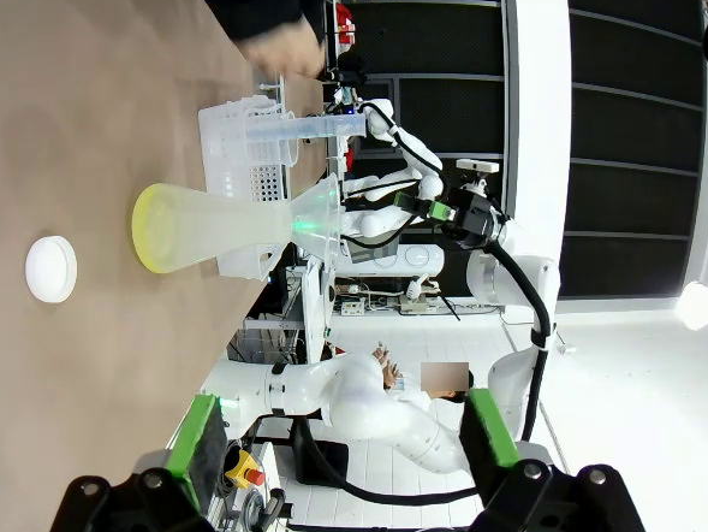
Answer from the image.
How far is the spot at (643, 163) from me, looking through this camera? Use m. 4.239 m.
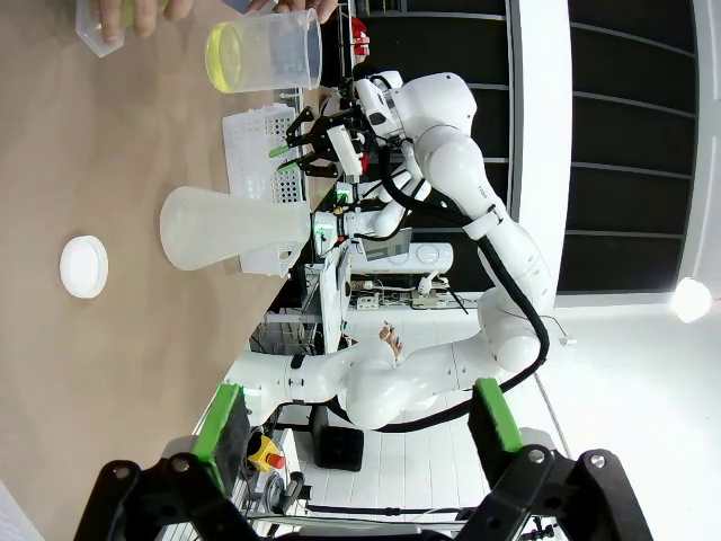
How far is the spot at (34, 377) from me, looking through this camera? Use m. 0.229 m.
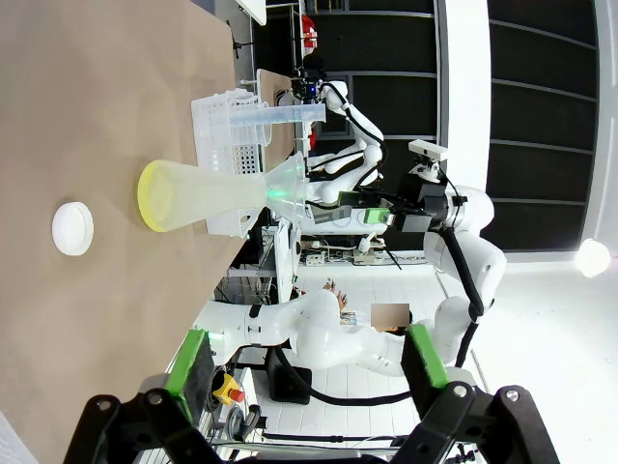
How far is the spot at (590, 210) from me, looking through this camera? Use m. 4.467 m.
